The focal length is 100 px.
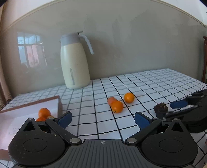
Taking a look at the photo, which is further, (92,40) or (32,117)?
(92,40)

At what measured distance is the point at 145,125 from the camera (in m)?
0.099

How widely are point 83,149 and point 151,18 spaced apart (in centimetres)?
74.7

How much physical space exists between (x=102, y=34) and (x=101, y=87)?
1.016ft

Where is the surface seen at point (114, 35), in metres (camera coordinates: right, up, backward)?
(0.067, 0.312, -0.498)

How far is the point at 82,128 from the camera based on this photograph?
0.728ft

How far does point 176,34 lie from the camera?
1.712 ft

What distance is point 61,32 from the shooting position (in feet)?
1.468

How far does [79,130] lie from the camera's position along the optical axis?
212 millimetres

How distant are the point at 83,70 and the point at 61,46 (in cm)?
16.1

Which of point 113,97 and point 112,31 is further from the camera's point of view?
point 112,31

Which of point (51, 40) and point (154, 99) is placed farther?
point (51, 40)

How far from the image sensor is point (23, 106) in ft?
0.860

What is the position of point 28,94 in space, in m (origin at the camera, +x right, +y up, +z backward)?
(-0.480, -0.035, -0.479)

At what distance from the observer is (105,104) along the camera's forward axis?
1.011ft

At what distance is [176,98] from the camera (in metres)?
0.267

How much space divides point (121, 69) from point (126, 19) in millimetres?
324
